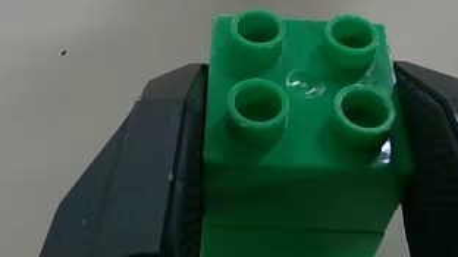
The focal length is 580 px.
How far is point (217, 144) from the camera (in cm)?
8.6
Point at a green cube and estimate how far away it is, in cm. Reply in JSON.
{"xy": [298, 141], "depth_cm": 8.7}
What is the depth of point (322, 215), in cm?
9.5
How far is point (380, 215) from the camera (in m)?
0.095
